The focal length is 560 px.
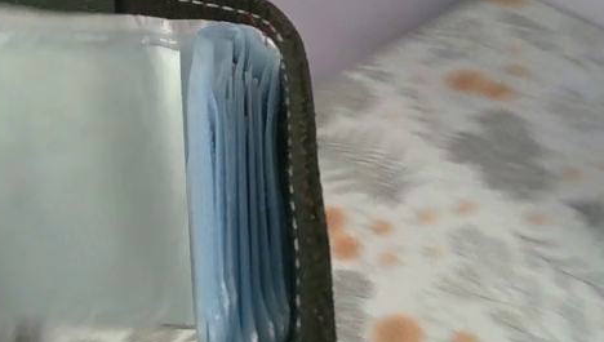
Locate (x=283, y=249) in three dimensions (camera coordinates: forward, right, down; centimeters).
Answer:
(7.7, -0.3, 1.1)

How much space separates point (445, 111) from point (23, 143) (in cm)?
57.0

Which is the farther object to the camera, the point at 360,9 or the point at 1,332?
the point at 360,9

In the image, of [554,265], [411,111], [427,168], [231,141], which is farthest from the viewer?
[411,111]

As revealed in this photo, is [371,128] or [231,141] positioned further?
[371,128]

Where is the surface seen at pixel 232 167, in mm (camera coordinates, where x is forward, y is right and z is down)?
(75, -10, -1)

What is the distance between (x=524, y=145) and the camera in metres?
0.566

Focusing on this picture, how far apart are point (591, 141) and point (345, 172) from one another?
235 millimetres

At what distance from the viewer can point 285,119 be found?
81mm

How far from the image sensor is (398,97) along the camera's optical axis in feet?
2.205

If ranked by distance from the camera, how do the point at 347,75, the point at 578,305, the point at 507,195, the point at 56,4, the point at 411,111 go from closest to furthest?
the point at 56,4 < the point at 578,305 < the point at 507,195 < the point at 411,111 < the point at 347,75

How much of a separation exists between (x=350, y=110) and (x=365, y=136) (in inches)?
2.14

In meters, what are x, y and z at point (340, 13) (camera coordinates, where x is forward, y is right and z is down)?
(0.728, 0.047, -0.202)

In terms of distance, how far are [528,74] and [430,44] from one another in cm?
13.6

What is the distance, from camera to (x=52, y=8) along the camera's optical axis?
103 millimetres

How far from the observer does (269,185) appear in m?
0.078

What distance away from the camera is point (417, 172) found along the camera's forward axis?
0.583 metres

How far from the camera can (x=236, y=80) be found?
7.9 cm

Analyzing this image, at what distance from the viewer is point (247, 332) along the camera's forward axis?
0.229 feet

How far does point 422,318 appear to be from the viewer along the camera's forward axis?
0.468m

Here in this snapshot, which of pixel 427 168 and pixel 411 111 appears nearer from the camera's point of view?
pixel 427 168

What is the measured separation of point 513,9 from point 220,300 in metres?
0.742

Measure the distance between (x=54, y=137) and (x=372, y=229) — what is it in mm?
460
